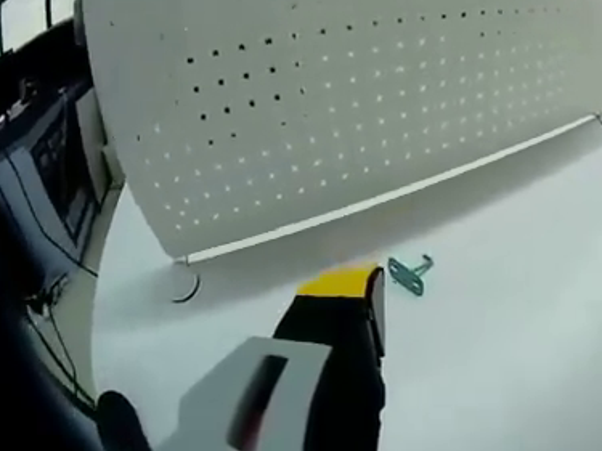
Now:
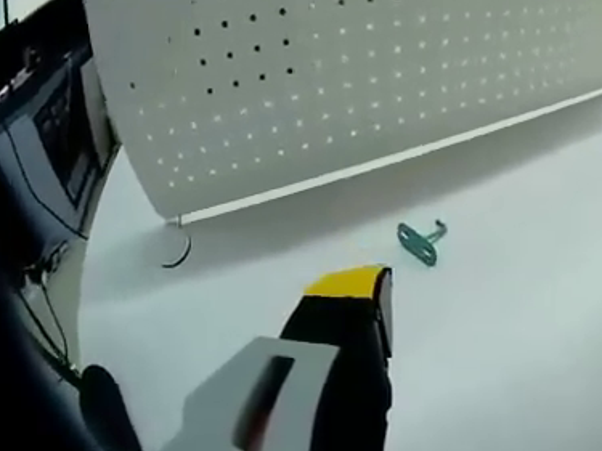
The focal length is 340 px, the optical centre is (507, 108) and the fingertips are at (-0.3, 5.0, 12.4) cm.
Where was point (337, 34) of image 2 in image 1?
[324, 88]
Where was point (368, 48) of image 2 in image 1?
[352, 99]
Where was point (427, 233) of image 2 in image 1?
[414, 267]
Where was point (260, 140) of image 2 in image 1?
[259, 185]
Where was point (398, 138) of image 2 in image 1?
[386, 179]
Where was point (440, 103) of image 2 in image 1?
[423, 144]
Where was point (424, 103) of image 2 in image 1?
[408, 145]
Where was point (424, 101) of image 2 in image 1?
[408, 143]
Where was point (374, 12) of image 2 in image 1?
[357, 65]
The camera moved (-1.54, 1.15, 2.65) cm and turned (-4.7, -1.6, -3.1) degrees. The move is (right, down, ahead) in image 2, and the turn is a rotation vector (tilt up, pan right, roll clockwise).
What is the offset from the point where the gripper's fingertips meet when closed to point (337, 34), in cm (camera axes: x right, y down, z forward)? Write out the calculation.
Same point in image 1: (324, 88)
Lens distortion: too large to triangulate
Estimated depth ≈ 26.1 cm
Right of the camera ≈ -14.5 cm
Down from the camera ≈ -6.4 cm
From the fingertips = (right, down, depth) - fingertips = (-14.5, -6.4, 26.1) - (-0.3, 5.0, 12.4) = (-14.2, -11.4, 13.7) cm
Between the fingers? no
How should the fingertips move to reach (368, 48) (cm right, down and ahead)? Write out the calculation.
Same point in image 1: (352, 99)
Lens distortion: too large to triangulate
Estimated depth ≈ 28.6 cm
Right of the camera ≈ -12.5 cm
Down from the camera ≈ -5.4 cm
From the fingertips = (right, down, depth) - fingertips = (-12.5, -5.4, 28.6) - (-0.3, 5.0, 12.4) = (-12.2, -10.4, 16.2) cm
Between the fingers? no
